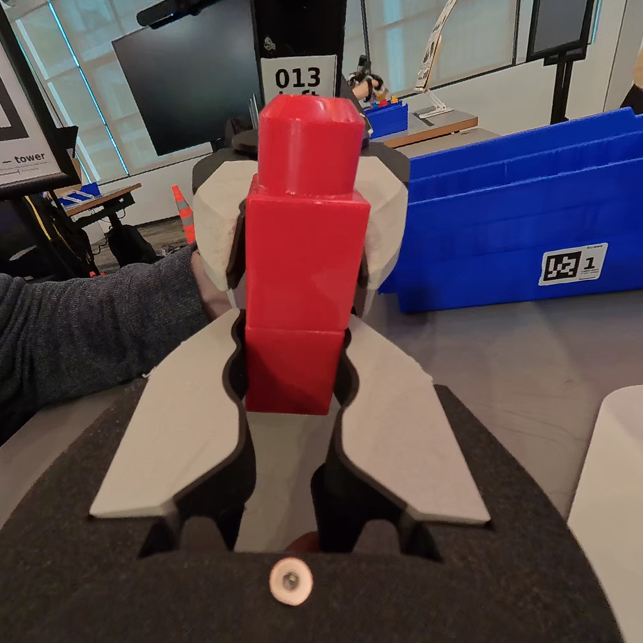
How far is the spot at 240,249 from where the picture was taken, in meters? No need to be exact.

0.11

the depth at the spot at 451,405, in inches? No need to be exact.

3

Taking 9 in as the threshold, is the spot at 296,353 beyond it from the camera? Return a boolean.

false

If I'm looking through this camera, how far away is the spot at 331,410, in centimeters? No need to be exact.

24

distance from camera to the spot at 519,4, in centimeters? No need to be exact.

395

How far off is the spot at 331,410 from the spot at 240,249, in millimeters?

163

